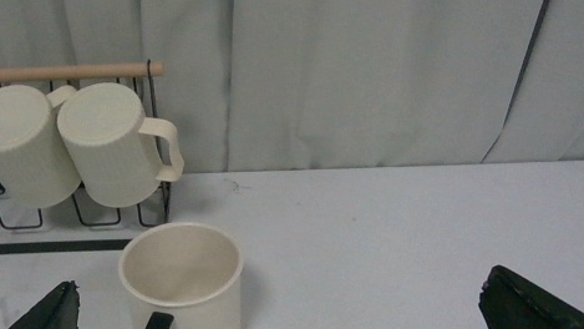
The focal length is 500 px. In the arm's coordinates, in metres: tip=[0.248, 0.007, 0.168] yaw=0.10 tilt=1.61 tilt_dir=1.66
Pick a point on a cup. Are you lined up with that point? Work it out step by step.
Cup: pixel (182, 267)
Spot straight below the gripper: below the image
Error right in the image ≈ -0.047 m
Error up in the image ≈ 0.270 m
Image right, in the arm's axes = (cos(yaw), sin(yaw)) = (cos(0.10), sin(0.10)) = (0.995, 0.100)
Image up, in the arm's axes = (-sin(yaw), cos(yaw)) = (-0.100, 0.995)
Move = error right * image right + error up * image up = -0.047 * (0.995, 0.100) + 0.270 * (-0.100, 0.995) = (-0.074, 0.264) m
Target = tip + move = (0.248, 0.007) + (-0.074, 0.264) = (0.174, 0.271) m
Distance to move = sqrt((-0.074)^2 + 0.264^2) = 0.274 m
Lined up (within 0.02 m)? 0.274 >= 0.02, so no
